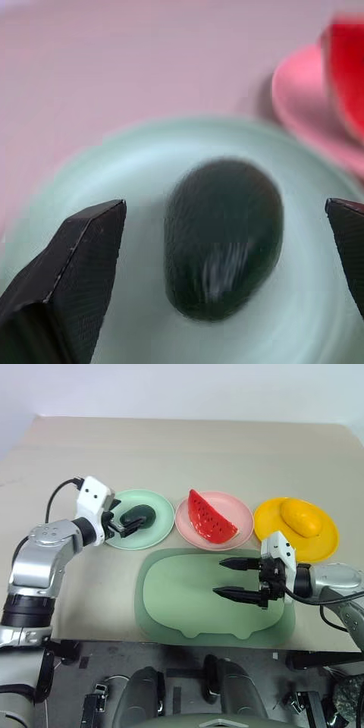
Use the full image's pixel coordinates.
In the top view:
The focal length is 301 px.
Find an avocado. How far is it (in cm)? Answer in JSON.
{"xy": [223, 237], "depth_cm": 11.6}
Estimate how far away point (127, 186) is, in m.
0.200
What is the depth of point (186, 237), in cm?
12.1
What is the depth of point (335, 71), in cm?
18.6
